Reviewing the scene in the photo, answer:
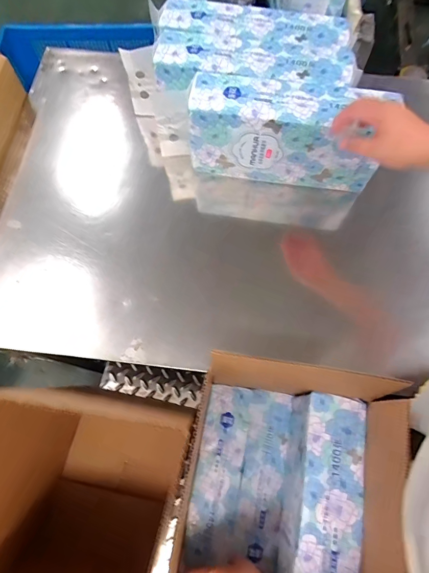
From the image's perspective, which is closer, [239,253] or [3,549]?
[3,549]

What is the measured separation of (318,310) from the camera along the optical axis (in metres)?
0.88

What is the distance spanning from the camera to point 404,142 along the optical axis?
16.52 inches

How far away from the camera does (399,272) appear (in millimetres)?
753

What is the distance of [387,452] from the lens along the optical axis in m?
0.48

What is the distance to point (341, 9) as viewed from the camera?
0.63m

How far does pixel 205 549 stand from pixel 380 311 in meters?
0.62

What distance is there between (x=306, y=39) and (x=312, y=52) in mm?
35

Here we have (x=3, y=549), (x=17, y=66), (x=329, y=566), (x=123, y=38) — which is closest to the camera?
(x=329, y=566)

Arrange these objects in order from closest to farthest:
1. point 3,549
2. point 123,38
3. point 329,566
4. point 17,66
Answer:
1. point 329,566
2. point 3,549
3. point 123,38
4. point 17,66

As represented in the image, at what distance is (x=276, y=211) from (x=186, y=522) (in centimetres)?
65.1

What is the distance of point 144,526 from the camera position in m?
0.72

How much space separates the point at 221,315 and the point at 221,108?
1.149 ft

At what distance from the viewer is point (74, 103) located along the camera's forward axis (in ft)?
2.64

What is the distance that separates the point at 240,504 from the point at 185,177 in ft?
2.21

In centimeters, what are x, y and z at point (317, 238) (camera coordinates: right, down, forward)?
(23.5, -10.9, 78.8)

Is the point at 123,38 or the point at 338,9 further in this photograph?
the point at 123,38

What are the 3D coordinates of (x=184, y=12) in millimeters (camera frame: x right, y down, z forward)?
(-55, -500, 631)

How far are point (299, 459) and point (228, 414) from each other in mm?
175

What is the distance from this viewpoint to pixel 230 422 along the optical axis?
27.22 inches

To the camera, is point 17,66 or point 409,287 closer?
point 409,287

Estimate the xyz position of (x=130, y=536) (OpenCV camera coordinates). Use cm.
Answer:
(-17.0, 50.8, 70.3)

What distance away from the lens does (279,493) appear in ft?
2.10
